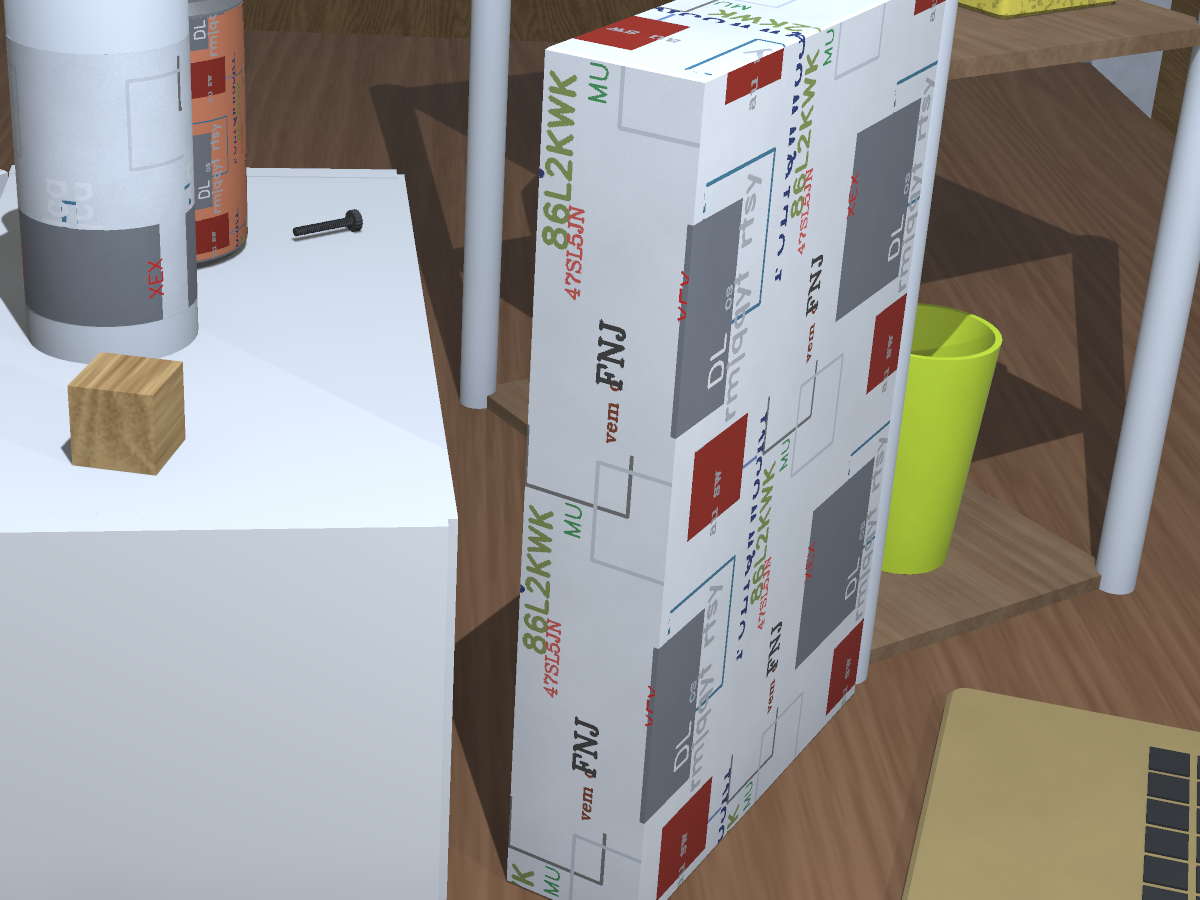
Q: Depth of the bolt @ (349, 221) from the viewer?
1: 269 millimetres
2: 399 millimetres
3: 592 millimetres
4: 879 millimetres
A: 4
Q: Depth of the block @ (126, 413) from the viewer?
1: 319 millimetres
2: 655 millimetres
A: 2
Q: Depth of the point at (128, 869) from the viewer?
1: 683 millimetres
2: 426 millimetres
A: 1
Q: Depth of the point at (1053, 92) from the viewer?
1: 1778 millimetres
2: 1244 millimetres
3: 870 millimetres
A: 1
Q: Depth of the point at (329, 34) from the viewer?
1: 1113 millimetres
2: 1814 millimetres
A: 2
Q: Depth of the point at (557, 187) from the viewer?
1: 176 millimetres
2: 621 millimetres
3: 330 millimetres
4: 1168 millimetres
A: 2
